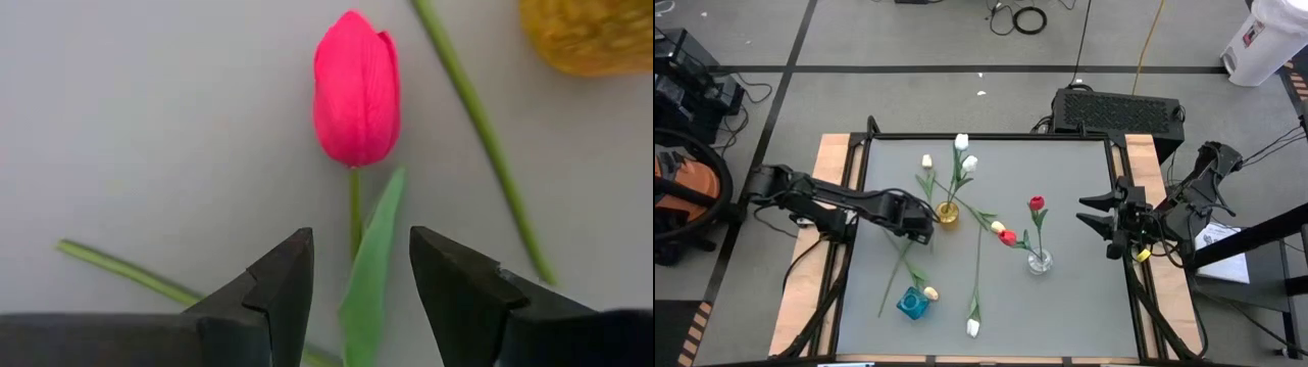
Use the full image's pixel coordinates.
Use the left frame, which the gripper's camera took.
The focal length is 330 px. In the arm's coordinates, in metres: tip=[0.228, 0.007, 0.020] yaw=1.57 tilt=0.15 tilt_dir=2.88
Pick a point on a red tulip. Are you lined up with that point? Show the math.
Red tulip: pixel (356, 89)
Going straight down, the gripper lands at: (351, 219)
Error right in the picture ≈ -0.001 m
Error up in the picture ≈ 0.049 m
Picture right, in the arm's axes = (cos(yaw), sin(yaw)) = (cos(1.57), sin(1.57)) = (0.001, 1.000)
Picture up, in the arm's axes = (-sin(yaw), cos(yaw)) = (-1.000, 0.001)
Move = error right * picture right + error up * picture up = -0.001 * (0.001, 1.000) + 0.049 * (-1.000, 0.001) = (-0.049, -0.001) m
Target = tip + move = (0.228, 0.007) + (-0.049, -0.001) = (0.179, 0.006) m
Length of the move = sqrt((-0.049)^2 + (-0.001)^2) = 0.049 m
Lined up (within 0.02 m)? 0.049 >= 0.02, so no
